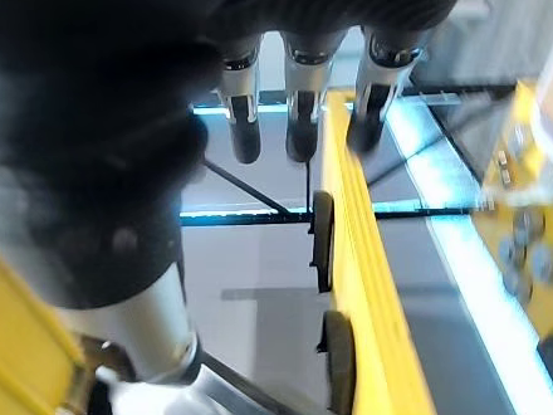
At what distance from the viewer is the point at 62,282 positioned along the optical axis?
0.077m

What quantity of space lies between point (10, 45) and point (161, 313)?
74 millimetres

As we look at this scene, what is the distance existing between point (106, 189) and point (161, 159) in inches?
0.41

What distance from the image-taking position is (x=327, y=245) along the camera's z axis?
36.46 inches

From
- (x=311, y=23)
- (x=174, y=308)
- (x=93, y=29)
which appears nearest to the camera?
(x=93, y=29)

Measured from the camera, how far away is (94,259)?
7.4cm

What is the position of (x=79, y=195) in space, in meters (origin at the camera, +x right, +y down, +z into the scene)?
(-0.032, -0.002, 0.061)

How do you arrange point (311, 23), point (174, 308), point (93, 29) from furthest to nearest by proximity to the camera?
point (174, 308), point (311, 23), point (93, 29)

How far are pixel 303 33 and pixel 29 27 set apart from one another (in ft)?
0.163

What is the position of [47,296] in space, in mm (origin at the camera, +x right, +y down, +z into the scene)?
(-50, 19, 82)

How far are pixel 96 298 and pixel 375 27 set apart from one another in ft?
0.276

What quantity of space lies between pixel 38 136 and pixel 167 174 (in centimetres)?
2.2

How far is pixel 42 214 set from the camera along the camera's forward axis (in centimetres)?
6.1

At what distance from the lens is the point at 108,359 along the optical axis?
0.350 ft

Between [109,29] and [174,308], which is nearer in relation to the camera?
[109,29]

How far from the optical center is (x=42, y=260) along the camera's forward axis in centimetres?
7.0

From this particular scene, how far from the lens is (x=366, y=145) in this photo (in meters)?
0.149

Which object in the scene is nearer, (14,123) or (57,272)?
(14,123)

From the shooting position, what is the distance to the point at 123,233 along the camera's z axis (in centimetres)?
7.2

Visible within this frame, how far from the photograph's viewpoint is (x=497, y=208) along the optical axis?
1017mm

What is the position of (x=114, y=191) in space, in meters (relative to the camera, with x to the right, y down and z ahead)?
(-0.027, -0.003, 0.064)

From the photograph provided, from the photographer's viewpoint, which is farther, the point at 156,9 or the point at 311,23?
the point at 311,23

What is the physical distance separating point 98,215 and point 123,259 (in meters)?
0.016
